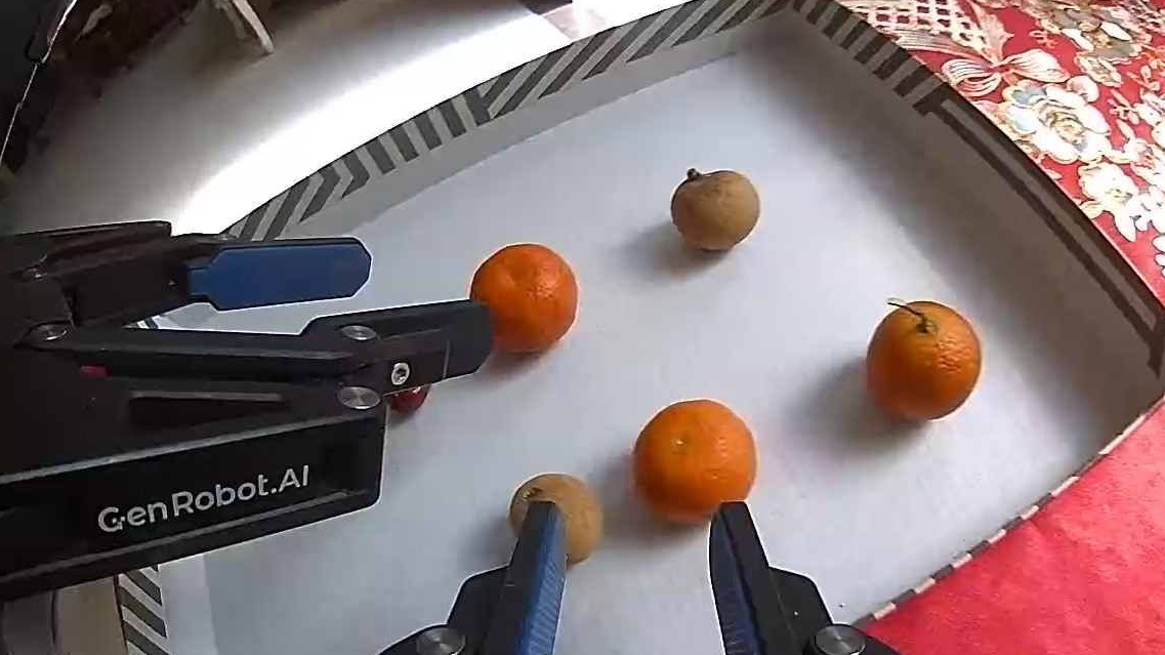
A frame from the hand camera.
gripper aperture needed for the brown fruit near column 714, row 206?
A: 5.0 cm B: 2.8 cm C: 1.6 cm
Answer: B
